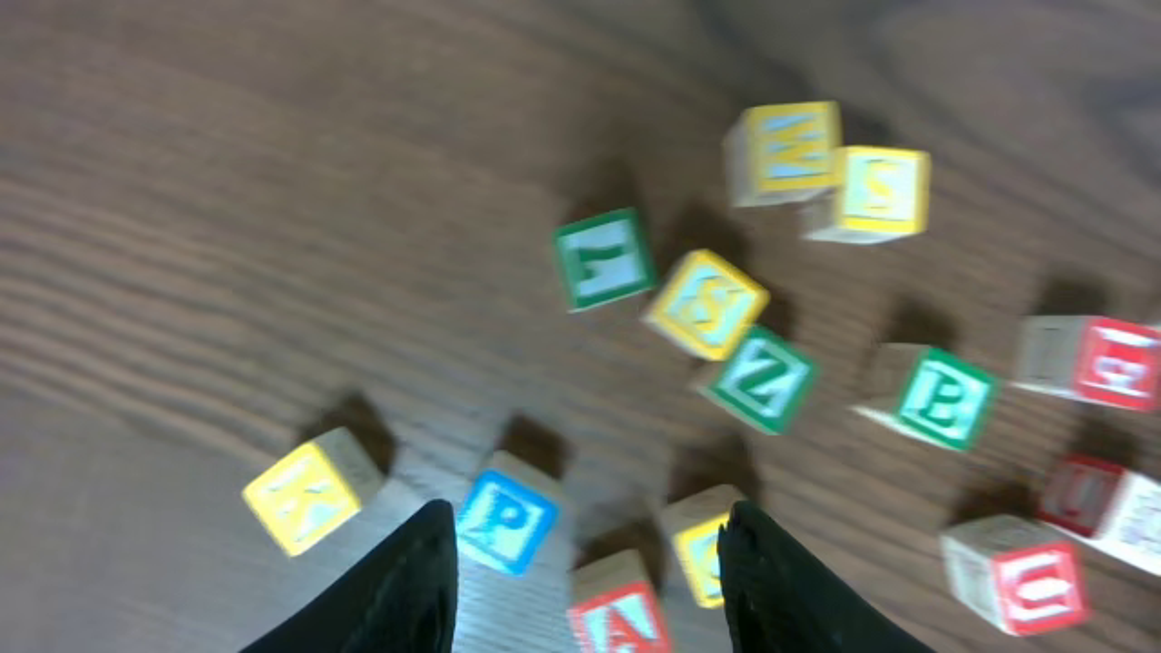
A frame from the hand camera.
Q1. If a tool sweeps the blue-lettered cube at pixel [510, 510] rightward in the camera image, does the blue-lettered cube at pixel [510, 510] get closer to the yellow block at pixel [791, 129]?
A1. Yes.

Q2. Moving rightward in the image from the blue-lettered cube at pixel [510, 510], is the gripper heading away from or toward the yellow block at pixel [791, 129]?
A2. Toward.

